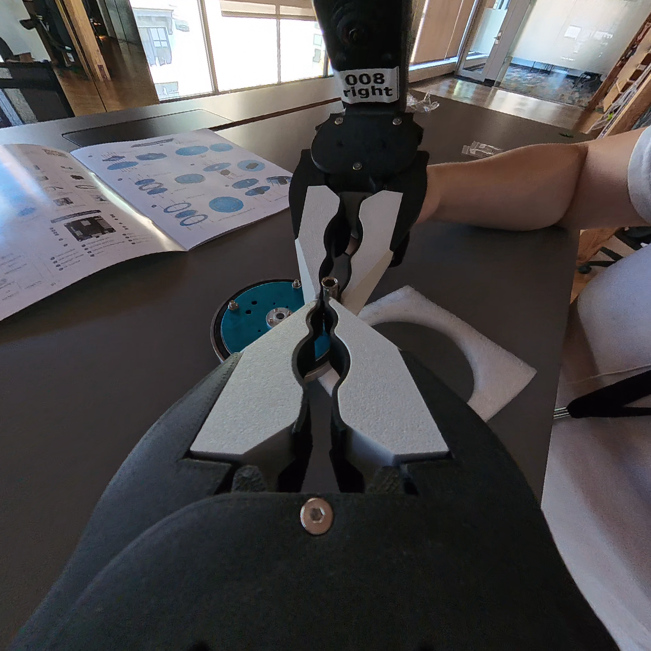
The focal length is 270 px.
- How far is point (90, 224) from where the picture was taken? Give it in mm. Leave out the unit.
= 255
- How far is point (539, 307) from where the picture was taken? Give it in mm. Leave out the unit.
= 270
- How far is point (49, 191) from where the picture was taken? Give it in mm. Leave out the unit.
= 280
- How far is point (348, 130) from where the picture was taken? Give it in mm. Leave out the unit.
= 189
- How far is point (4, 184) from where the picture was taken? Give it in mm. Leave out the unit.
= 281
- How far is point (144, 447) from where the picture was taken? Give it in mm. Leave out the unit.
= 66
